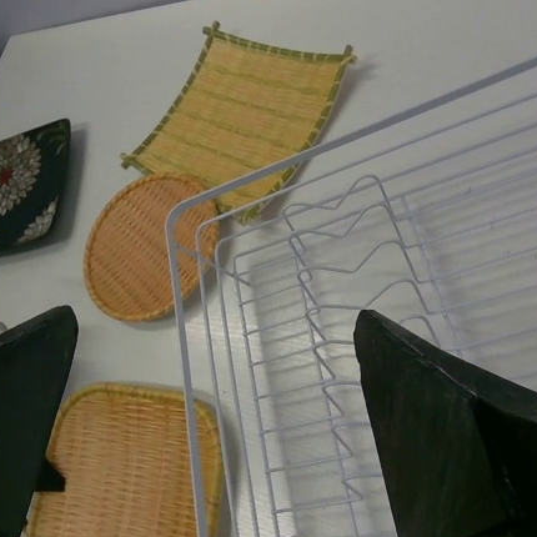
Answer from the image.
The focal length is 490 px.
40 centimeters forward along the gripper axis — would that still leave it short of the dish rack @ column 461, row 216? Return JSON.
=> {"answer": false}
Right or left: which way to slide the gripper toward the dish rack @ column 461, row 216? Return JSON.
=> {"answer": "right"}
